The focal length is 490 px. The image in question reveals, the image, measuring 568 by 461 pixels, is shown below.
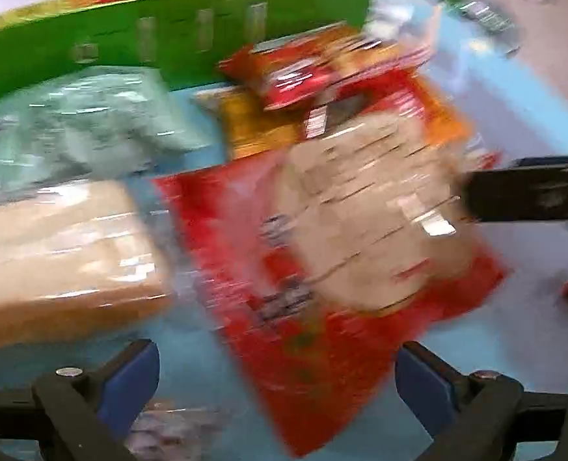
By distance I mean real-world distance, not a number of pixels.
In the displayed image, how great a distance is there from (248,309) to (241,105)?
0.461 feet

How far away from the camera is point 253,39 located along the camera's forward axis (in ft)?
1.008

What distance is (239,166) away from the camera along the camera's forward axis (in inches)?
7.77

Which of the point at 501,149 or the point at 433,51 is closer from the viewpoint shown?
the point at 501,149

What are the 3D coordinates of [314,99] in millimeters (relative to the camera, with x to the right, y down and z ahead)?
(16, -67, 244)

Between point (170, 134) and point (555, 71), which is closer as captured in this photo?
point (170, 134)

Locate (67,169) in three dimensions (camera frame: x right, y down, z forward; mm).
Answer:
(-103, -29, 215)

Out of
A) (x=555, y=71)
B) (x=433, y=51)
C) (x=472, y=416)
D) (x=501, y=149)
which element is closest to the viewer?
(x=472, y=416)

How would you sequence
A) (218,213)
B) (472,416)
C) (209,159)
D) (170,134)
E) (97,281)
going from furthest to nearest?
(209,159) > (170,134) > (218,213) > (97,281) > (472,416)

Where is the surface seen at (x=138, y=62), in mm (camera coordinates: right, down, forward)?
(-89, -104, 280)

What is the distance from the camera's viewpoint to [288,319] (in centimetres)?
17.9

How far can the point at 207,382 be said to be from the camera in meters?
0.183

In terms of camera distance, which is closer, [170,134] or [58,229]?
[58,229]

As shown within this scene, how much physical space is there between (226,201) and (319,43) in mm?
129

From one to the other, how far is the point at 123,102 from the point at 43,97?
43 mm

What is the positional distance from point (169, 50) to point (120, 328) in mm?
187

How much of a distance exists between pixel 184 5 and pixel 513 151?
24.1cm

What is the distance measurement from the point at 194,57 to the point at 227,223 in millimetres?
155

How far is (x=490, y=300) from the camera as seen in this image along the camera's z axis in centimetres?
22.7

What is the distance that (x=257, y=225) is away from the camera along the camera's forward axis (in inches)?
7.35

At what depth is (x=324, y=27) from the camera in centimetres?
29.8

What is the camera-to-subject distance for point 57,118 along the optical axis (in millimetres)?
212

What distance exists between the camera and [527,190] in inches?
5.56
